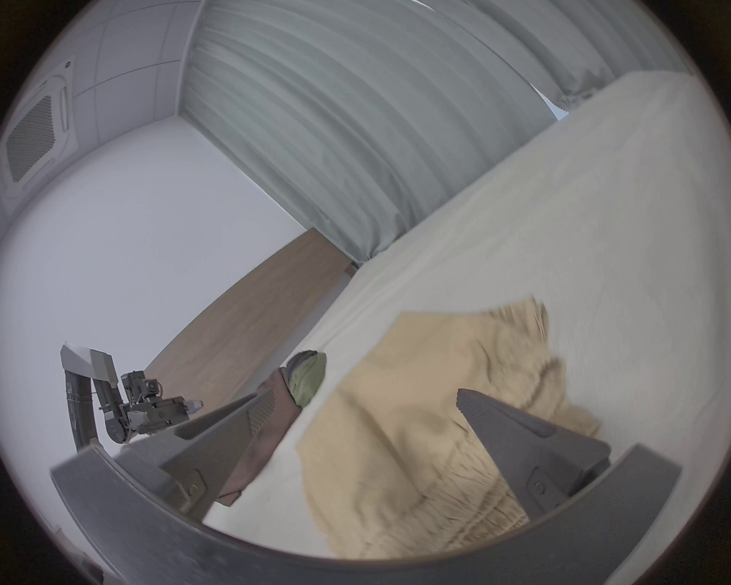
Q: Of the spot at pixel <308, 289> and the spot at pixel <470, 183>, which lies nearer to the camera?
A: the spot at pixel <470, 183>
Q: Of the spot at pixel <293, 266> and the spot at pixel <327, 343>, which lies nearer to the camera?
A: the spot at pixel <327, 343>
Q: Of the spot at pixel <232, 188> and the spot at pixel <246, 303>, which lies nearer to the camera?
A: the spot at pixel <246, 303>
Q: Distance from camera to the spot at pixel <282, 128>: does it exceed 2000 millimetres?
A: no
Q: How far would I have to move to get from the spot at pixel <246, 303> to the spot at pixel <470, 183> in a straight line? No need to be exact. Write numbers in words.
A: one thousand two hundred seventy-seven millimetres
